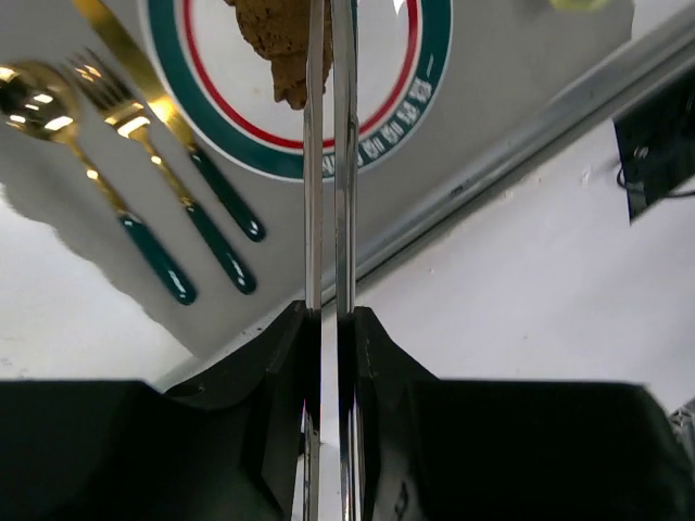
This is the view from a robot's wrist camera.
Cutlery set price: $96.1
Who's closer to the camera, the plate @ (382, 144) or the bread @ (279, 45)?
bread
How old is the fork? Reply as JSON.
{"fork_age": null, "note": "can't tell from the photo"}
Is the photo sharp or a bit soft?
A bit soft
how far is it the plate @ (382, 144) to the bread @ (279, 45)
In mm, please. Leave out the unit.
163
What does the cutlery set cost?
The cutlery set costs $96.1.
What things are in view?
Spoon, fork, knife, plate, brown food, grey mat, gripper
